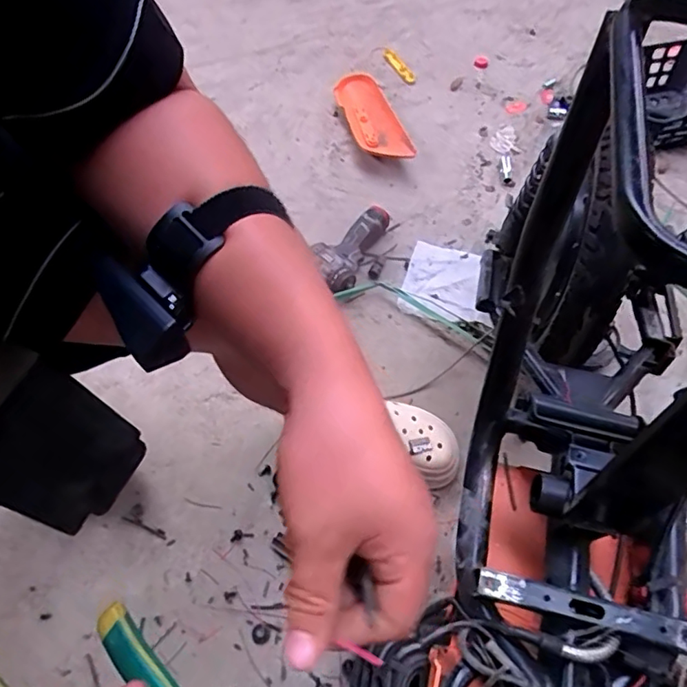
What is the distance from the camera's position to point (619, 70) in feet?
1.096

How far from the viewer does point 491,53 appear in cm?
136.6

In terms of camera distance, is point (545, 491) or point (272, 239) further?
point (545, 491)

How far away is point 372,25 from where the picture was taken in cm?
144.0

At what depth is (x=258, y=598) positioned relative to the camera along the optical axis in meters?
0.751

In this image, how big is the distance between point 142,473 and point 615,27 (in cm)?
81.0

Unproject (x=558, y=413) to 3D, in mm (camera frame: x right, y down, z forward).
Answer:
(230, 75, 570)

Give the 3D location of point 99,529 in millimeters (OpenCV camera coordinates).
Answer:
(-366, 280, 799)

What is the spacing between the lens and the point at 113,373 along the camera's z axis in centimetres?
92.0

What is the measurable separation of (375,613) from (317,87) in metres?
1.297

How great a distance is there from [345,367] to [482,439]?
1.108 ft

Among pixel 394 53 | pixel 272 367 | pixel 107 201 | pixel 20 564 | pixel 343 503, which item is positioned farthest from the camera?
pixel 394 53

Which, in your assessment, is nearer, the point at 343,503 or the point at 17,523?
the point at 343,503

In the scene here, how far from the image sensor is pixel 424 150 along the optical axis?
1201 millimetres

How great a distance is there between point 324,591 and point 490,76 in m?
1.389

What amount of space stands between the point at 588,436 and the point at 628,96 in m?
0.335

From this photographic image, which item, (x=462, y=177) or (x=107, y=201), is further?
(x=462, y=177)

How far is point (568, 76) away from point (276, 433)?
3.653ft

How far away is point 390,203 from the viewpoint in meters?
1.114

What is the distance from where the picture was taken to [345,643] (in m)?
0.243

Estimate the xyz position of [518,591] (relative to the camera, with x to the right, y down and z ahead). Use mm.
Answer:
(153, 218, 468)

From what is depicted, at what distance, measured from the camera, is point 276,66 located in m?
1.362

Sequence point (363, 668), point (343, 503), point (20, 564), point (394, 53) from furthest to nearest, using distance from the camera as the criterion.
point (394, 53) > point (20, 564) > point (363, 668) > point (343, 503)
